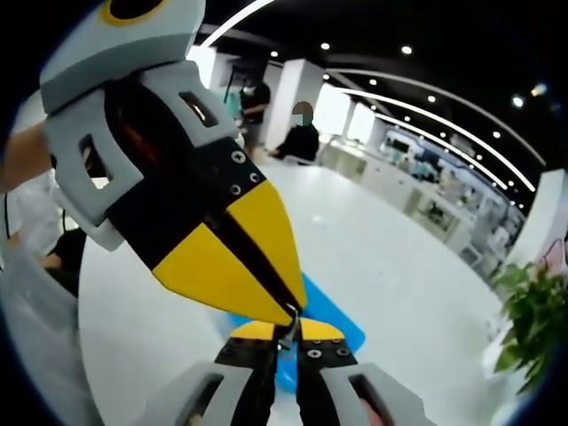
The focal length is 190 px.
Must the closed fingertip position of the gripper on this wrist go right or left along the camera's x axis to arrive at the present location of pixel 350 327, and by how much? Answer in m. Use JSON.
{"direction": "right", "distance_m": 0.084}

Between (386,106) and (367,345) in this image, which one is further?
(386,106)

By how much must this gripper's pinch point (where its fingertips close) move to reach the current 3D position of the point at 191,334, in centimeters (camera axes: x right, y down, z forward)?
(-13.5, 8.6, 7.9)

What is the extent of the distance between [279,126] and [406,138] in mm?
3438

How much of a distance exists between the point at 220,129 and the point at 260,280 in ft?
0.198

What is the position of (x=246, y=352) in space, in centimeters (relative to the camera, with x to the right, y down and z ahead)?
(-1.7, 5.4, 6.7)

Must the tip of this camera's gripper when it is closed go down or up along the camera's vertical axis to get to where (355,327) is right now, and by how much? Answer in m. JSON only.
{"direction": "down", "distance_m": 0.075}

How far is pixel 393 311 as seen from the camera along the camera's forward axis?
0.317 meters

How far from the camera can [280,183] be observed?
0.722 m

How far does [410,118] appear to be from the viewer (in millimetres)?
3779

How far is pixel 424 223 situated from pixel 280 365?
3889 mm

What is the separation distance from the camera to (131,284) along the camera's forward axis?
0.745 feet

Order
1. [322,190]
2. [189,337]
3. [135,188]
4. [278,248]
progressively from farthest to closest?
[322,190] → [189,337] → [278,248] → [135,188]

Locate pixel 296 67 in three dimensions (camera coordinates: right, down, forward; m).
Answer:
(0.206, -3.133, 2.726)

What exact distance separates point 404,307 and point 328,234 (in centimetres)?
27.2

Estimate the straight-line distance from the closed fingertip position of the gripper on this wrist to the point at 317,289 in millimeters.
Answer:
148

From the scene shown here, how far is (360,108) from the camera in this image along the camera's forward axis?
168.50 inches

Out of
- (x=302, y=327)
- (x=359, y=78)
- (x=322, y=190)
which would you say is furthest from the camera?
(x=359, y=78)

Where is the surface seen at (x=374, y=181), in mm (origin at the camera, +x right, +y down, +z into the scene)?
(1208, -618, 2319)

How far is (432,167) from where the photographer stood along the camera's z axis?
133.92 inches

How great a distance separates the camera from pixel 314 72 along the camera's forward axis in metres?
2.869

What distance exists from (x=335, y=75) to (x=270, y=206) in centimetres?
478.7

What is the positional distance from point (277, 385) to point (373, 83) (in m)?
4.974

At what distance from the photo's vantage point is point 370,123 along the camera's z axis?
460.4 centimetres

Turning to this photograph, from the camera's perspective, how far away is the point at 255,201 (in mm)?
63

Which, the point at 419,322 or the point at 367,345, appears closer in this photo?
the point at 367,345

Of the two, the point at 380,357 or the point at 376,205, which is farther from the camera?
the point at 376,205
